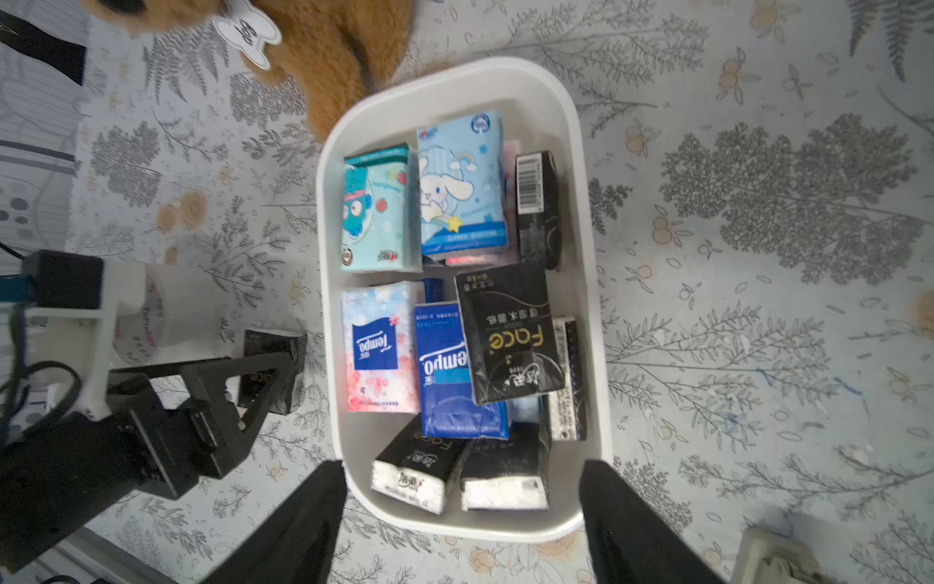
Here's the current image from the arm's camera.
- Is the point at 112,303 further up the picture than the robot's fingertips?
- Yes.
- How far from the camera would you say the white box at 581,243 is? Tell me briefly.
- Looks like 0.165 metres.
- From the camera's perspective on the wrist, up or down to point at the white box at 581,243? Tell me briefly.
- In the picture, up.
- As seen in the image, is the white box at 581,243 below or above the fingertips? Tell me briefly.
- In the image, the white box at 581,243 is above the fingertips.
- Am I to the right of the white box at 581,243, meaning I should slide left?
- no
